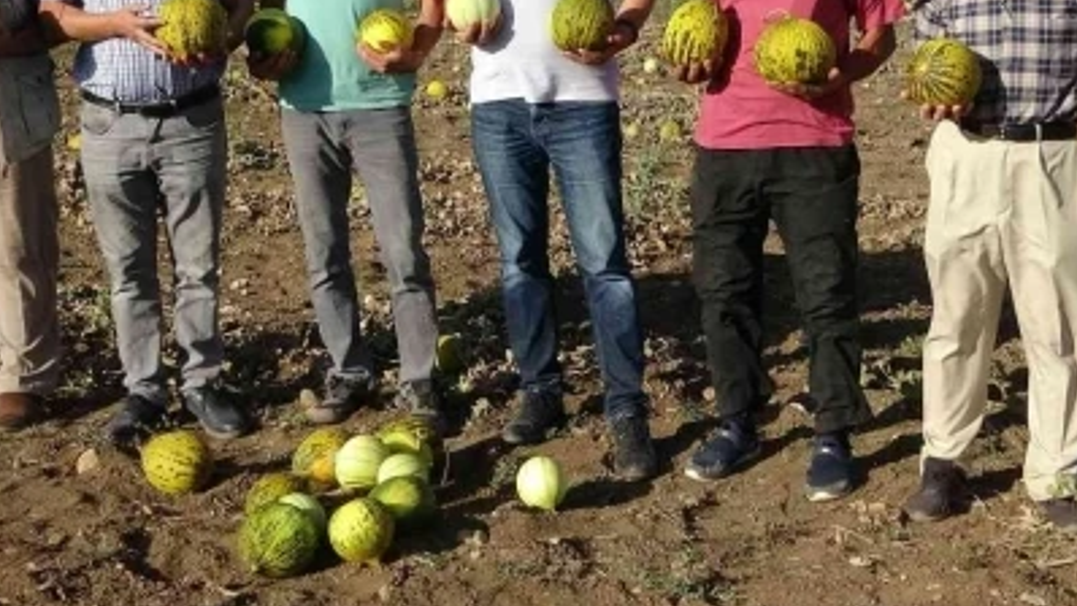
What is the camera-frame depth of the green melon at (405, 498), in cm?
641.4
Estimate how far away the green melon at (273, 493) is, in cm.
652.7
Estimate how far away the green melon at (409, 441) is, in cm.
690.4
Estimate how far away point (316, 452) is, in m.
6.90
